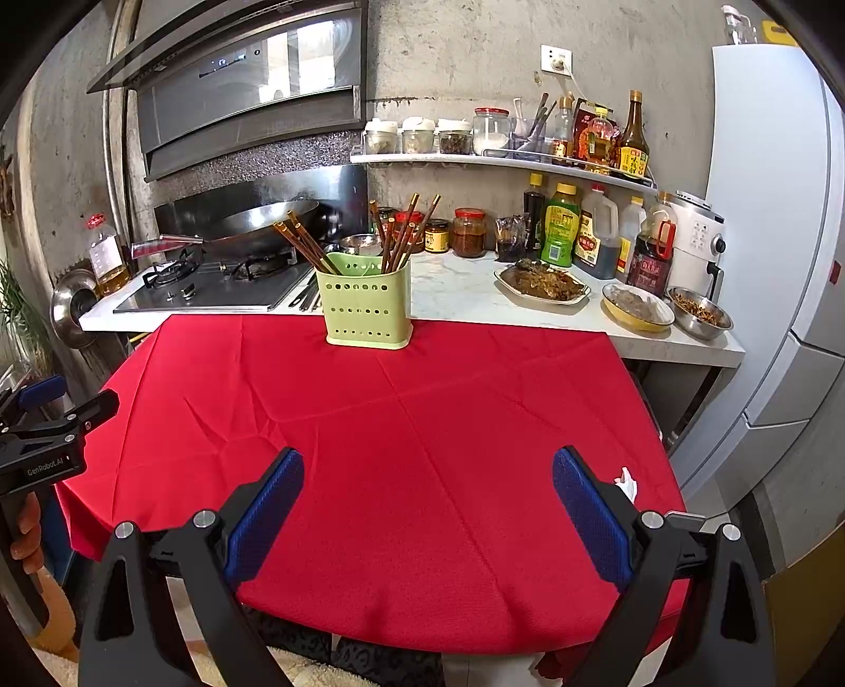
the green utensil holder near x=365, y=304 is the destination; in depth from the camera, the red cloth near x=429, y=530 goes farther
The vertical direction in the picture that takes the green utensil holder near x=365, y=304 to the red cloth near x=429, y=530 is down.
